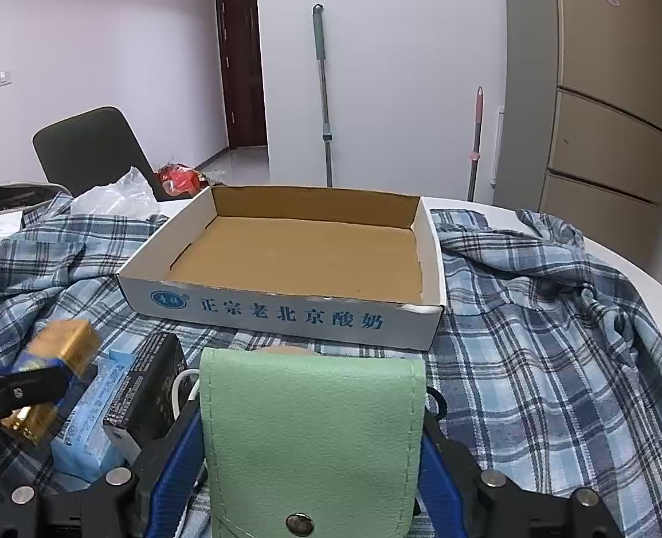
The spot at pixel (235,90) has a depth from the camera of 3707 mm.
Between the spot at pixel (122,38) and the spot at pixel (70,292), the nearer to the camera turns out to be the spot at pixel (70,292).
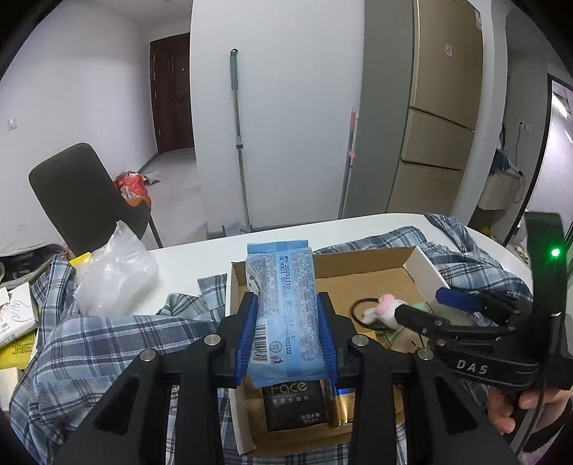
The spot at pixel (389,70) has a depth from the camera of 723 mm.
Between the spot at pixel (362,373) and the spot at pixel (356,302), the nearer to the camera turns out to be the spot at pixel (362,373).
